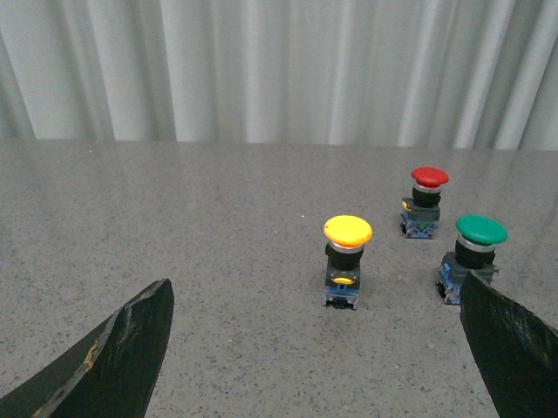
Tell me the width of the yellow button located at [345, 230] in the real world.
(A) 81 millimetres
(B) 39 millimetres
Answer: (B)
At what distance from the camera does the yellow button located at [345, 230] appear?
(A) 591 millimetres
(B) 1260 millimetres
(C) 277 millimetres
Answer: (C)
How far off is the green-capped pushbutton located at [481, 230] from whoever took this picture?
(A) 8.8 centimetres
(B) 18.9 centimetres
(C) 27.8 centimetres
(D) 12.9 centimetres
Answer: (C)
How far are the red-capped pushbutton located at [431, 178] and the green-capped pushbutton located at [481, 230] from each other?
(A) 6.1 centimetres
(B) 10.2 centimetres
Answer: (B)
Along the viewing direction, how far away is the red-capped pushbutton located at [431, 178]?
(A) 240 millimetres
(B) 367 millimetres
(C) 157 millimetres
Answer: (B)
